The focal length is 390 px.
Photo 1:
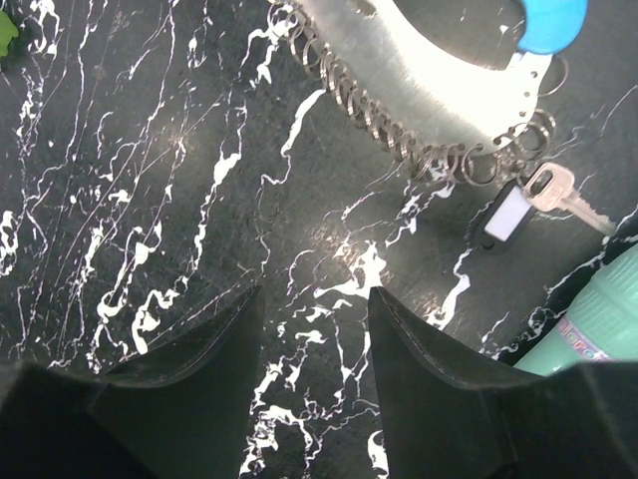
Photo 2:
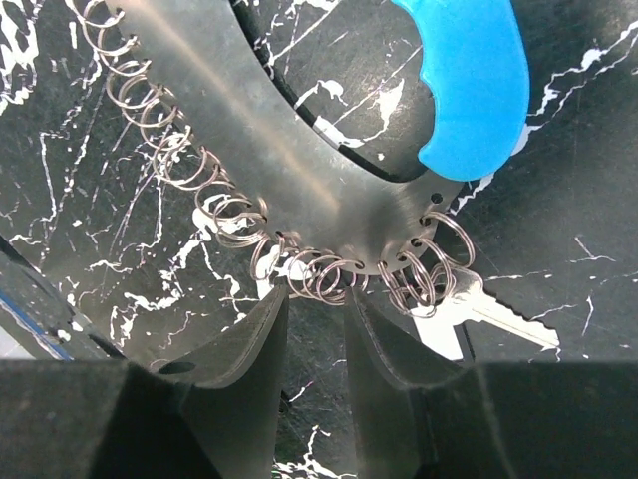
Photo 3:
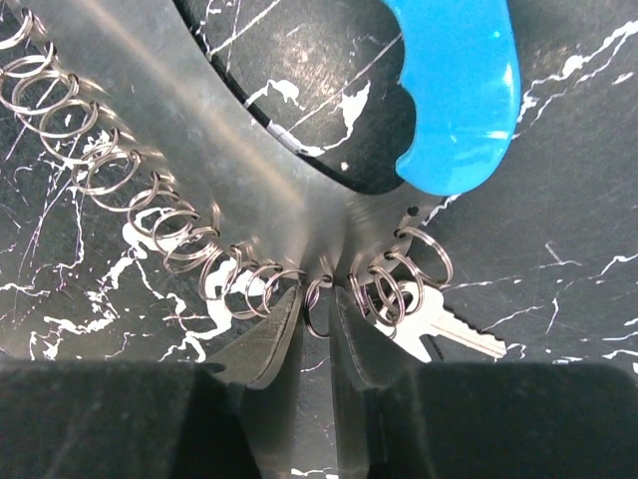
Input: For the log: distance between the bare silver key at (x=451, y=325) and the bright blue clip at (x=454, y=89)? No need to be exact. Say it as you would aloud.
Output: nine centimetres
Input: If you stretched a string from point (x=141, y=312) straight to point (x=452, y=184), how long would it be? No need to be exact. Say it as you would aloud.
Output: sixteen centimetres
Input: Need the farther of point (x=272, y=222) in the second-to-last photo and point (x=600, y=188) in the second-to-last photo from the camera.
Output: point (x=272, y=222) in the second-to-last photo
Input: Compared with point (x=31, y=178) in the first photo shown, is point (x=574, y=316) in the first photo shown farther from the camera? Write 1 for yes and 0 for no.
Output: 0
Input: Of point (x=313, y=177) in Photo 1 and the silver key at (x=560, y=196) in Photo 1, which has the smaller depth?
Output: the silver key at (x=560, y=196) in Photo 1
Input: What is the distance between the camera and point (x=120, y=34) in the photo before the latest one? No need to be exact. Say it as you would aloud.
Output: sixteen centimetres
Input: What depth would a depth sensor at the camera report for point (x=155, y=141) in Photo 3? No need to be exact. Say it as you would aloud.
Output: thirteen centimetres
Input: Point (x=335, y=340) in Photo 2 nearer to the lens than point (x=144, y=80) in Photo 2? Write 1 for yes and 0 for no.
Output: 0
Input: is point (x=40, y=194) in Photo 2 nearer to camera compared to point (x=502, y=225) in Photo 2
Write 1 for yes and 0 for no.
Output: 0
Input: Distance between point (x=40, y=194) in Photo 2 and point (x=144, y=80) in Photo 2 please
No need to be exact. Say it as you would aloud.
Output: thirteen centimetres
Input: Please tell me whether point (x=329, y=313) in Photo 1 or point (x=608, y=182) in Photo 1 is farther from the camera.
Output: point (x=329, y=313) in Photo 1
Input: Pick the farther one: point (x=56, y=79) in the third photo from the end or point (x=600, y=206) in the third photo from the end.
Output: point (x=56, y=79) in the third photo from the end
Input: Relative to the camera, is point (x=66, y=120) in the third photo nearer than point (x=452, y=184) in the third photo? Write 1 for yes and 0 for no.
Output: 0
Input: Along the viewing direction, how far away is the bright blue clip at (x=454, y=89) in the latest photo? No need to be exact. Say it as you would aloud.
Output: nine centimetres
